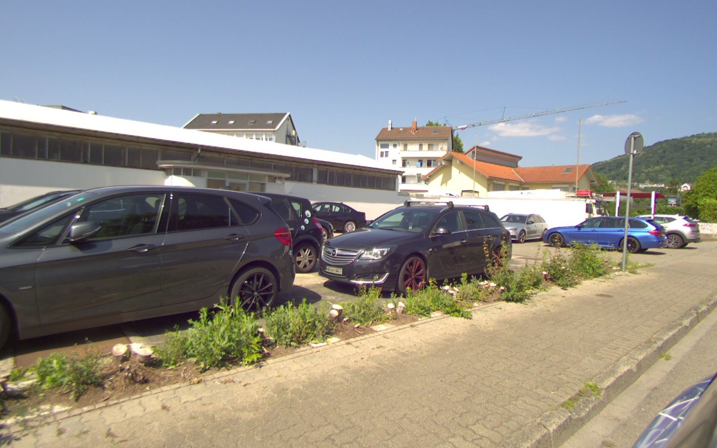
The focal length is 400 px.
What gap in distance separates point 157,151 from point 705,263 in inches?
777

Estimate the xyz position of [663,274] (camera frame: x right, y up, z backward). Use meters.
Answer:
(7.10, -1.12, -9.65)

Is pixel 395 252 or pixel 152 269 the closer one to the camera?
pixel 152 269

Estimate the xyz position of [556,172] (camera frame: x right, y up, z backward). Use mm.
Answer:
(24320, 6115, -50172)

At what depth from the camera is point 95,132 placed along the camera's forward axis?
14.4m

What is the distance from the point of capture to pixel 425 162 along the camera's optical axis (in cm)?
7028

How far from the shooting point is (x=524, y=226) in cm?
2033

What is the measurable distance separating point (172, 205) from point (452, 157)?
162ft

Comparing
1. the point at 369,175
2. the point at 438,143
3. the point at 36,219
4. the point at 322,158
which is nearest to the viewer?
the point at 36,219

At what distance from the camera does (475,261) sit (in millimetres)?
7812

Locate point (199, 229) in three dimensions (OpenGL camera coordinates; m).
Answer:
(-2.15, -0.07, -5.41)

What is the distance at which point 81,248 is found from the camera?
3.72 m

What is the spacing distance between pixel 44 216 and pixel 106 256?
65 cm

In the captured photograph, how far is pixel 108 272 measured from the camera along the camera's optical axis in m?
3.87

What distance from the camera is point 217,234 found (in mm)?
4642

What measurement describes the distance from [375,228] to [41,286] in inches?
197

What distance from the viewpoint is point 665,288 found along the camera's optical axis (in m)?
7.80

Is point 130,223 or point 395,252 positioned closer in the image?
point 130,223

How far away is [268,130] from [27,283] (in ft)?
246

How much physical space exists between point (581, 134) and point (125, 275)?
23.9 meters

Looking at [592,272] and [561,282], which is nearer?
[561,282]

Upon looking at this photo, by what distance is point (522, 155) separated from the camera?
58.0 m

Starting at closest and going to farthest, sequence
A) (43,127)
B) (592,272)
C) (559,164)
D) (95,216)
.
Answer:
(95,216) < (592,272) < (43,127) < (559,164)
